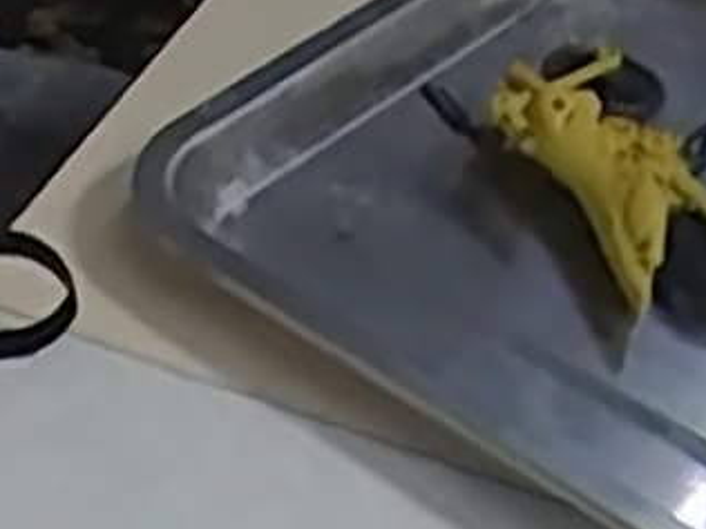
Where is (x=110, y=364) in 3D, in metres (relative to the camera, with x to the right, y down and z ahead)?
(-0.063, 0.026, 0.427)

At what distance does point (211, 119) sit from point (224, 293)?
68 mm

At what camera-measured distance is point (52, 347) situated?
42.8 cm

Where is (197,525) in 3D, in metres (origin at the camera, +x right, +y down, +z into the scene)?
(-0.037, 0.063, 0.397)

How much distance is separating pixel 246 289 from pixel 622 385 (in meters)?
0.102

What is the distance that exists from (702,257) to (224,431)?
0.144 meters

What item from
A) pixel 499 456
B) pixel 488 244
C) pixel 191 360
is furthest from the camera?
pixel 488 244

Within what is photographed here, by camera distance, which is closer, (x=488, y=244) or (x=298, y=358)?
(x=298, y=358)

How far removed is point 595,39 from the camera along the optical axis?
534mm

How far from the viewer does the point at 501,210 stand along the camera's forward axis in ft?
1.593

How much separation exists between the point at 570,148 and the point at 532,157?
0.037 feet

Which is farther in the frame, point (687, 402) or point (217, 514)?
point (687, 402)

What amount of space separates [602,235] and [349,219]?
0.076 m

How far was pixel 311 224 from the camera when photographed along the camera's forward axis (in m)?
0.485

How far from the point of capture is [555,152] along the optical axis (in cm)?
48.4

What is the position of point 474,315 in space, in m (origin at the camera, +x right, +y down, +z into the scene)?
(0.033, 0.014, 0.459)

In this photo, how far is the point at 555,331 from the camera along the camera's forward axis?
0.457 metres

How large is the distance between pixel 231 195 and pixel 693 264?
0.130m

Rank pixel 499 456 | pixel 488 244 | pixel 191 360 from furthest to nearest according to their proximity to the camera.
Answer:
pixel 488 244 > pixel 191 360 > pixel 499 456

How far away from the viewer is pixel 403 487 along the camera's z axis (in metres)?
0.408

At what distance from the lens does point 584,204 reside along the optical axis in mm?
471

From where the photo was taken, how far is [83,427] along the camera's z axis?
1.354 feet

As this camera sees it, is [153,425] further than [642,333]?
No
